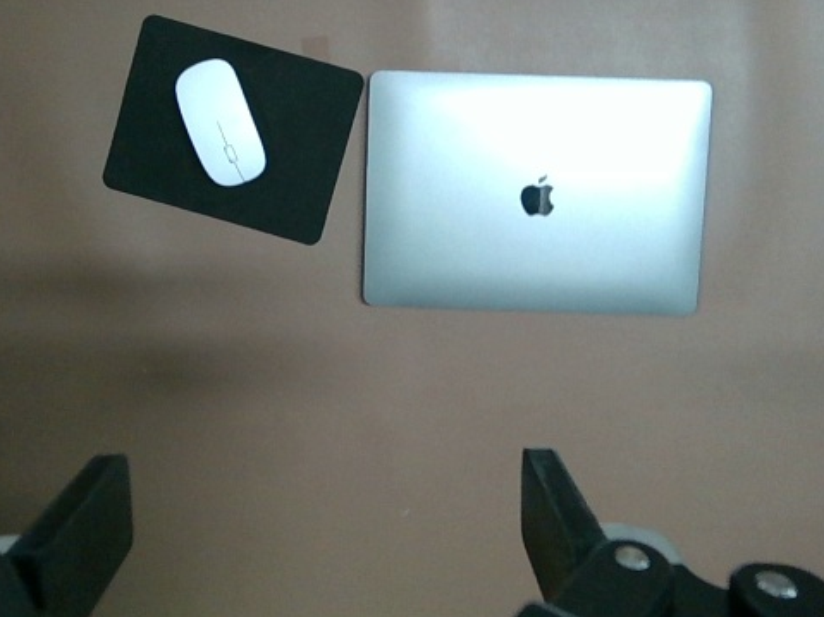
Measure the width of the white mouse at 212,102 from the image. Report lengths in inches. 2.2 in
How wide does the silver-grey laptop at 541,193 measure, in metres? 0.210 m
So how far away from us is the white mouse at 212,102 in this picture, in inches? 22.9 in
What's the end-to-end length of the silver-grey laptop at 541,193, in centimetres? 30.2 cm
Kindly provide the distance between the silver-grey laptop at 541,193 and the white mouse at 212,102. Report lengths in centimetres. 30.1 cm
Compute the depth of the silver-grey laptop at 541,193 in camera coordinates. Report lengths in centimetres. 59.5 cm
